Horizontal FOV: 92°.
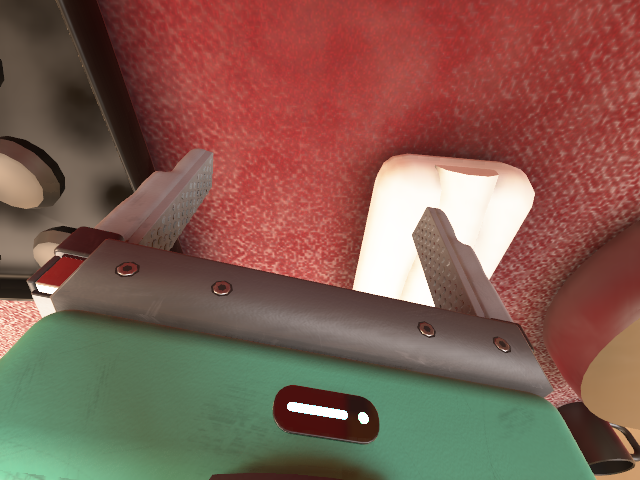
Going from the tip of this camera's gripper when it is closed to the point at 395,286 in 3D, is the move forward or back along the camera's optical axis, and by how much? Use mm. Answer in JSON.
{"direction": "forward", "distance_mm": 136}

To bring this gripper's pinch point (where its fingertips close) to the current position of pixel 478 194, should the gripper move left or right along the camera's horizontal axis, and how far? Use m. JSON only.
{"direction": "right", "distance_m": 0.117}

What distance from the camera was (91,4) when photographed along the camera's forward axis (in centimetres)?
21.0

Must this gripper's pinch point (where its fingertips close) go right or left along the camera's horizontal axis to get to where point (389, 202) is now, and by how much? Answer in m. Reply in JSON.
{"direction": "right", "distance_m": 0.056}

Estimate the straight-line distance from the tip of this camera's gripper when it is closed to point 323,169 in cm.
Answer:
13.6

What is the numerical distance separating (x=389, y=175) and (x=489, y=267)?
12.9 cm

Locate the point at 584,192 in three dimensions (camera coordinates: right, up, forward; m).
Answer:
(0.252, 0.045, 0.298)

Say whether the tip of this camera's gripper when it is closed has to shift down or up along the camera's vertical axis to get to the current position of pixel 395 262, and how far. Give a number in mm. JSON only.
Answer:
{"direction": "down", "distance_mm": 43}

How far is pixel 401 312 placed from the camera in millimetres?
80

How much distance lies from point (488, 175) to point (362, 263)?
13.5cm

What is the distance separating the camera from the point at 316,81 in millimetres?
246

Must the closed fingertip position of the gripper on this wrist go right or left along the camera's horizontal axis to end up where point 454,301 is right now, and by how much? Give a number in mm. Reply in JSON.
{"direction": "right", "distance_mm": 52}

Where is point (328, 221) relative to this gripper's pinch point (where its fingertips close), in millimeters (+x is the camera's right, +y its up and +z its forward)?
(9, -3, 165)

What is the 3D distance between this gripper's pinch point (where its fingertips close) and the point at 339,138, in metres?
0.130

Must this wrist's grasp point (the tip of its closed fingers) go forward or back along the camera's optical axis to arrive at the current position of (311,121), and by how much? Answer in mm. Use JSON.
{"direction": "forward", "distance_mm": 102}

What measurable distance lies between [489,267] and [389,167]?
132 millimetres

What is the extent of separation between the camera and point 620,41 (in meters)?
0.223

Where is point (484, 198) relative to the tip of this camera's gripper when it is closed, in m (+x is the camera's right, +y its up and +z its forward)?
(0.123, 0.008, 0.071)

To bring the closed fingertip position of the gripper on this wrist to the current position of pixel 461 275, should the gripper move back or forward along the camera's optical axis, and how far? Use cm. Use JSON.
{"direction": "back", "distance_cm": 4.1}

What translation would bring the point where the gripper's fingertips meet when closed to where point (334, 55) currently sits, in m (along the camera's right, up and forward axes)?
(0.011, 0.116, 0.071)
